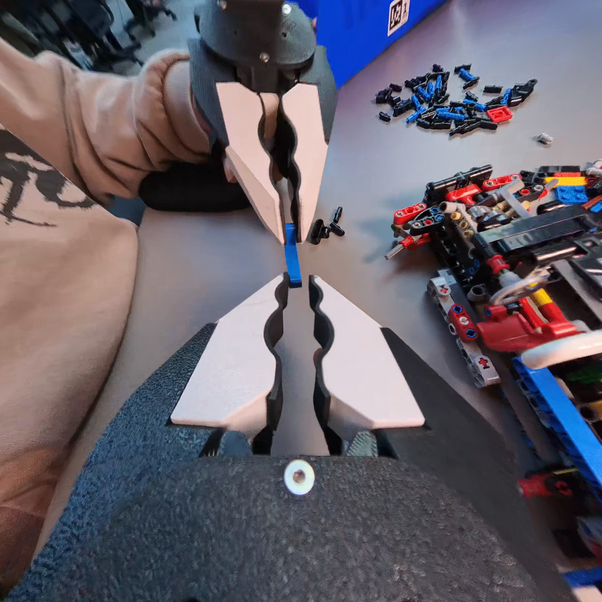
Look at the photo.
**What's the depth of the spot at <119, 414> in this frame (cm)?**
6.5 cm

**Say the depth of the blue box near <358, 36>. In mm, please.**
303 mm

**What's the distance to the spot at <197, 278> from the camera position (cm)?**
24.4 cm

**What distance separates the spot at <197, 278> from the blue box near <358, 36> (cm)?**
34.6 cm

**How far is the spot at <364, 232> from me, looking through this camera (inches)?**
8.7 in

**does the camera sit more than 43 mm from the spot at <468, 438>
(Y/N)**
Y

